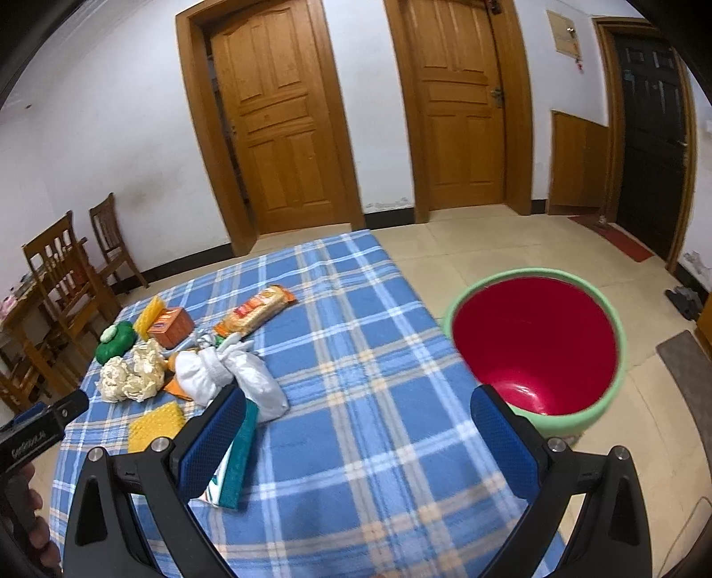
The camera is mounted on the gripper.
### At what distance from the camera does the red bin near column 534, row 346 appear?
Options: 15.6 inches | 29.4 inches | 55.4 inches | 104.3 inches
15.6 inches

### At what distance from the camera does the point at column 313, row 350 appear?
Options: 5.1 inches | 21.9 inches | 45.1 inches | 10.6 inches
10.6 inches

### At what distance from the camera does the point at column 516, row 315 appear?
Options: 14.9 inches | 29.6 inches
14.9 inches

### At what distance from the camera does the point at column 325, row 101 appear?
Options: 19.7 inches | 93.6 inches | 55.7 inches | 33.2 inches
55.7 inches

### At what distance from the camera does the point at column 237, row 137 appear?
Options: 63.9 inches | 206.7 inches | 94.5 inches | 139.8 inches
63.9 inches

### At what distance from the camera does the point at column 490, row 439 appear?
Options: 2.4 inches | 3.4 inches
3.4 inches

